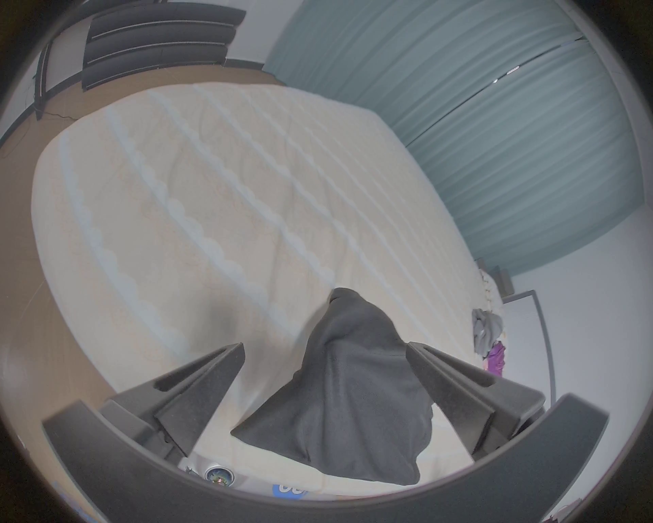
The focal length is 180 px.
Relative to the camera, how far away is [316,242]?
0.224 meters

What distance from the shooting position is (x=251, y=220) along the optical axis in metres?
0.176

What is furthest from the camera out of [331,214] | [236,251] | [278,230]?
[331,214]

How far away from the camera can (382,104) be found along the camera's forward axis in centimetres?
107.3

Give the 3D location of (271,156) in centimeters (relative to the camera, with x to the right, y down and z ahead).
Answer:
(-7.9, -15.2, 22.8)

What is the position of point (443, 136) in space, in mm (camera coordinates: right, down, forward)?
(906, -968, 1021)

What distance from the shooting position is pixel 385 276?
0.294 m

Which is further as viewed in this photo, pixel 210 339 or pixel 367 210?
pixel 367 210

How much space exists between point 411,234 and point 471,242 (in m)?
1.528

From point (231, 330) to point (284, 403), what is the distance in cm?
7.5

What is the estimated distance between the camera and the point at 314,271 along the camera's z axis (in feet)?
0.679

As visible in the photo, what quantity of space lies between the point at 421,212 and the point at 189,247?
0.654 metres

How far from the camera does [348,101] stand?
1.173m

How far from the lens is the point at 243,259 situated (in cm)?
15.9

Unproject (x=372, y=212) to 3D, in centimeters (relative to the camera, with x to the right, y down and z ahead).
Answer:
(9.6, -10.0, 34.5)

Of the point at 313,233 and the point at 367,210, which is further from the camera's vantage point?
the point at 367,210

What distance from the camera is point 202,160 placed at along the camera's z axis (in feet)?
0.526

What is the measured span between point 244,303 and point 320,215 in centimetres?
15.6

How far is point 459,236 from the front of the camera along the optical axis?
1043 mm

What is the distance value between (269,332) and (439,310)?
42.6 centimetres

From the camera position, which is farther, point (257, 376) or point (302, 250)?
point (302, 250)

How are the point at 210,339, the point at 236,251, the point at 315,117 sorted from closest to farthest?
1. the point at 210,339
2. the point at 236,251
3. the point at 315,117

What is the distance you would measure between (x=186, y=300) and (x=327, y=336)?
124mm
